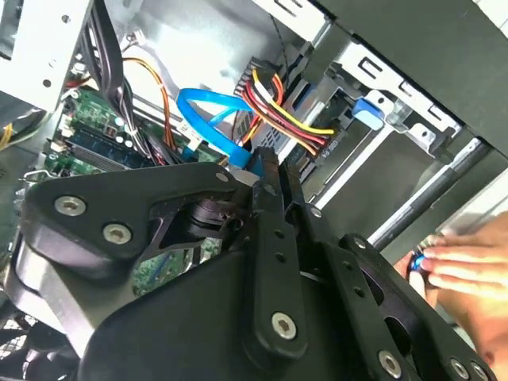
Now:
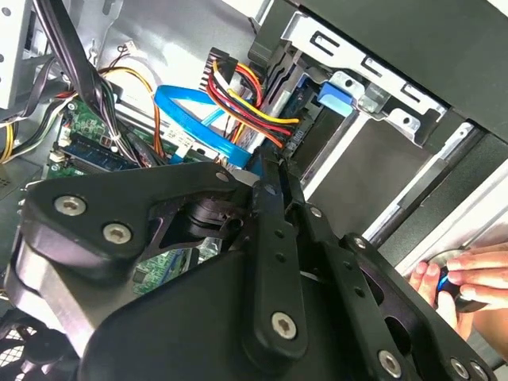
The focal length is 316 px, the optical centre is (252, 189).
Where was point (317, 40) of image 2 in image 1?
[363, 65]
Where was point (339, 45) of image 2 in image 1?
[382, 70]
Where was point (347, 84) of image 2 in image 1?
[379, 101]
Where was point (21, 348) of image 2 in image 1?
[23, 337]
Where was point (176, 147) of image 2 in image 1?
[188, 140]
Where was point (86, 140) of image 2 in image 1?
[88, 130]
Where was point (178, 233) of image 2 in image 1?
on the gripper
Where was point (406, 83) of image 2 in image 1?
[432, 105]
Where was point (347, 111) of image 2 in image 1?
[377, 125]
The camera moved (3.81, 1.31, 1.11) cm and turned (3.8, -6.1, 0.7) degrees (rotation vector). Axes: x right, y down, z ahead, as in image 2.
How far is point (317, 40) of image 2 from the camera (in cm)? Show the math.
Match in image 1: (363, 65)
Lens distortion: small
With the camera's turn undone = (363, 65) rotated by (-3.8, 6.1, -0.7) degrees = (398, 82)
Parallax in x = 398 − 317 = 81 px
Pixels from centre = 398 − 252 = 146 px
Depth = (focal length × move right − pixels from centre × move ahead) / parallax = (316 × 3.81 − 146 × 1.11) / 81 = (1203.96 − 162.06) / 81 = 1041.9 / 81 = 12.9 cm
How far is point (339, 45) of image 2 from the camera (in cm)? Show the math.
Match in image 1: (382, 70)
Lens distortion: small
With the camera's turn undone = (382, 70) rotated by (-3.8, 6.1, -0.7) degrees = (418, 86)
Parallax in x = 418 − 339 = 79 px
Pixels from centre = 418 − 252 = 166 px
Depth = (focal length × move right − pixels from centre × move ahead) / parallax = (316 × 3.81 − 166 × 1.11) / 79 = (1203.96 − 184.26) / 79 = 1019.7 / 79 = 12.9 cm
